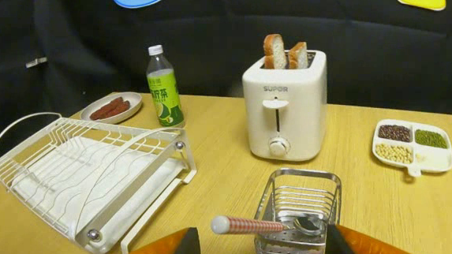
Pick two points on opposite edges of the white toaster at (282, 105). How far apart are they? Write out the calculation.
True size ≈ 12.7 cm
Edges: (245, 105), (326, 105)
Apparent size = 326 - 245 = 81 px
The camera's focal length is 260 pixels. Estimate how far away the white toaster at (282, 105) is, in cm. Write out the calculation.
Distance from the camera = focal length · true size / apparent size = 260 · 12.7 / 81 = 40.8 cm
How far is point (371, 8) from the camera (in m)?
0.578
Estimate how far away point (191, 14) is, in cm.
66.3
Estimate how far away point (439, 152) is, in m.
0.386
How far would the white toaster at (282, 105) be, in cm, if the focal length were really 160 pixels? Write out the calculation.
Distance from the camera = focal length · true size / apparent size = 160 · 12.7 / 81 = 25.1 cm
